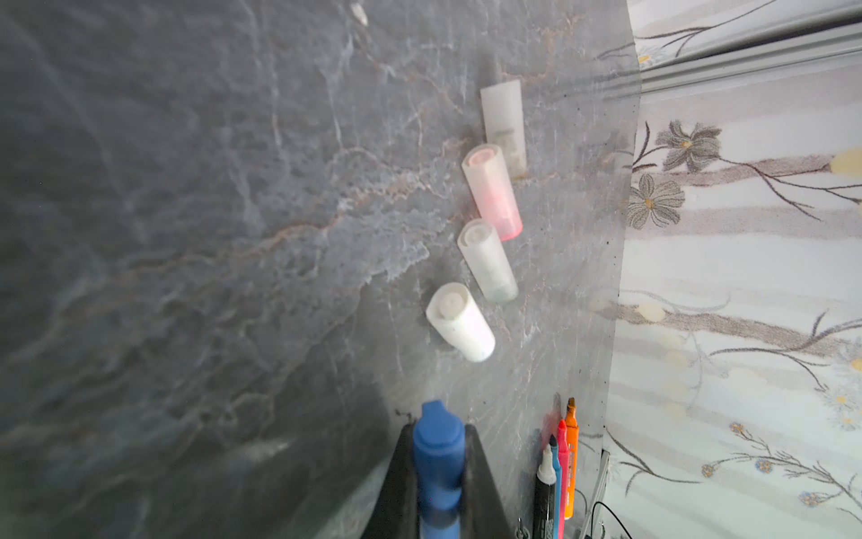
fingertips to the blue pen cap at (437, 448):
3 cm
